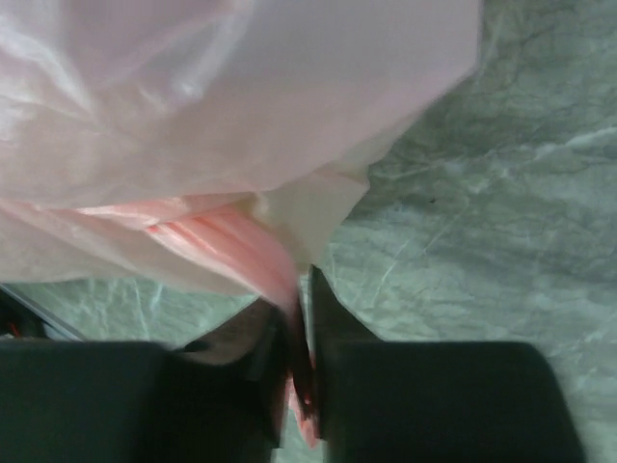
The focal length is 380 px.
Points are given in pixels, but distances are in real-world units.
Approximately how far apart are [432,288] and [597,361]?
76 mm

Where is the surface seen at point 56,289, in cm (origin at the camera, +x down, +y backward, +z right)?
(7.1, -44.1, -30.6)

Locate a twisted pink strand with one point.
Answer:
(246,245)

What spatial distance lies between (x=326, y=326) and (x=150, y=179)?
0.225 ft

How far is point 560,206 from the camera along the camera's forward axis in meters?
0.154

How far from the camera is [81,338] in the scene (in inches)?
17.81

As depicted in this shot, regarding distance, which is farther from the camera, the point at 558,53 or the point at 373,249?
the point at 373,249

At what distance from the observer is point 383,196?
0.192 m

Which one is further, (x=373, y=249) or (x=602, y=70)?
(x=373, y=249)

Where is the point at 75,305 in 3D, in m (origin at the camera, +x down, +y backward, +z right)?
(0.086, -0.427, -0.273)

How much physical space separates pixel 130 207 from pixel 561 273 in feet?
0.561

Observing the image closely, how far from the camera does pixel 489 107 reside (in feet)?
0.507

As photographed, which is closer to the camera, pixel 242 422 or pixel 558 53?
pixel 242 422

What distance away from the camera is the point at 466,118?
0.160 metres

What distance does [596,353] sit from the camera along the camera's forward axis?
0.545 ft

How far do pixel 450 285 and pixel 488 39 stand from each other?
112 mm

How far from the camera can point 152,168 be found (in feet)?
0.365

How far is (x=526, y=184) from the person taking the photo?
0.516ft
